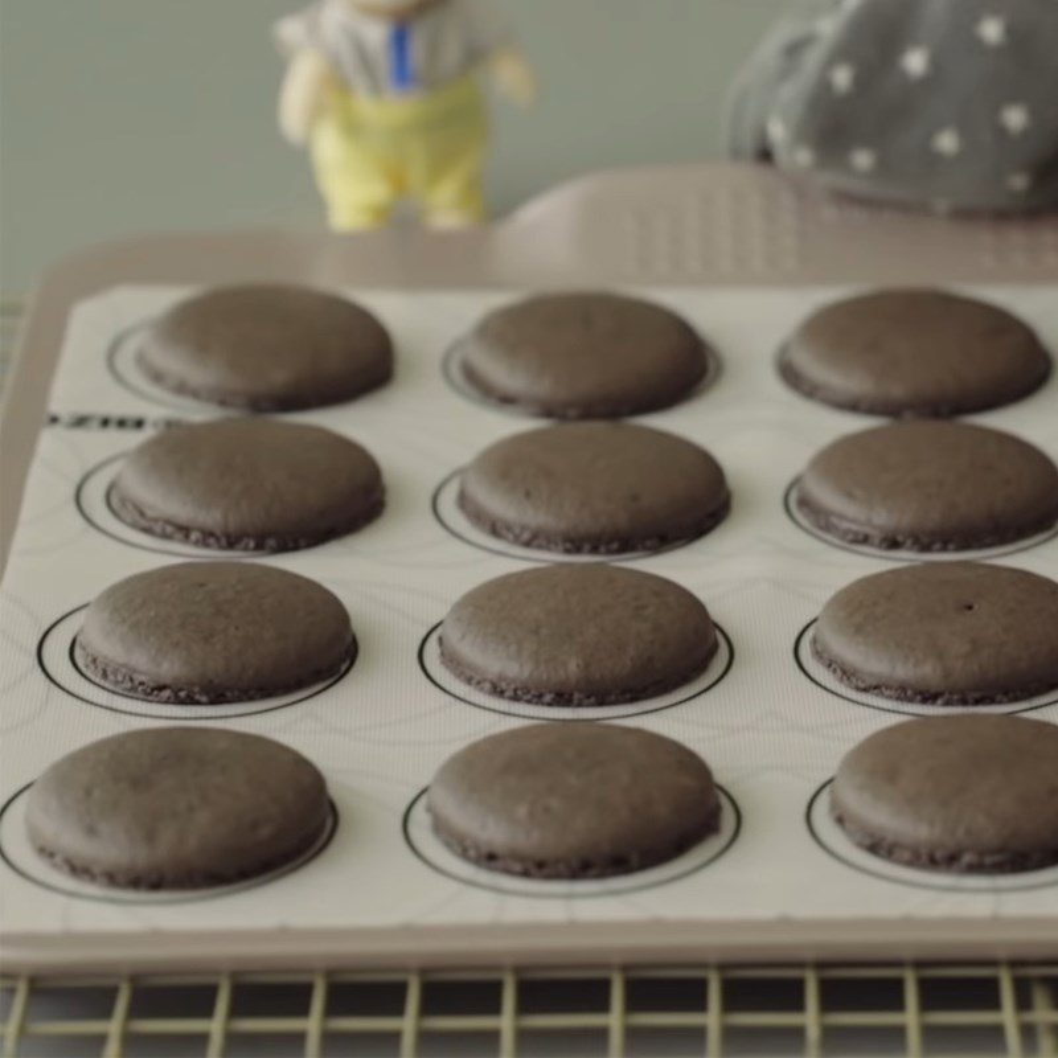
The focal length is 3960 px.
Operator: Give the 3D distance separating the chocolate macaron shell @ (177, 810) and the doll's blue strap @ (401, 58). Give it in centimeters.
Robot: ~25.8 centimeters.
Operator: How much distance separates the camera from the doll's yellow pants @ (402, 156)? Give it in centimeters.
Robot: ~81.7 centimeters.
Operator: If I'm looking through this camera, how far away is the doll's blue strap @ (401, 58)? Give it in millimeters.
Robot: ~799 millimeters.
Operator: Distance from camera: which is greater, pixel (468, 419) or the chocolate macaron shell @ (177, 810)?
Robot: Pixel (468, 419).
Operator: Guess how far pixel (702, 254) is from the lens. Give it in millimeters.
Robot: ~767 millimeters.
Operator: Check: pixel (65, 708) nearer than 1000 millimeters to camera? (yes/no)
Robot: Yes.
